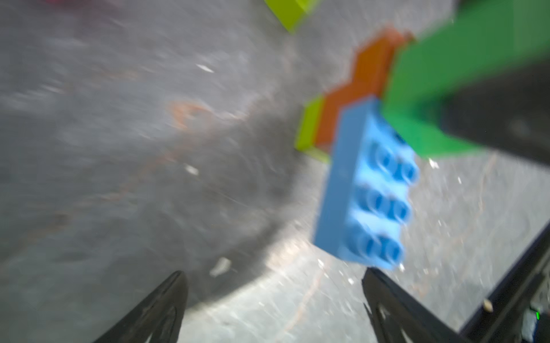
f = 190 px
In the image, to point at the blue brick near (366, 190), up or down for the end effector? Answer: Up.
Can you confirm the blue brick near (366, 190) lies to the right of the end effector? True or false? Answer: True.
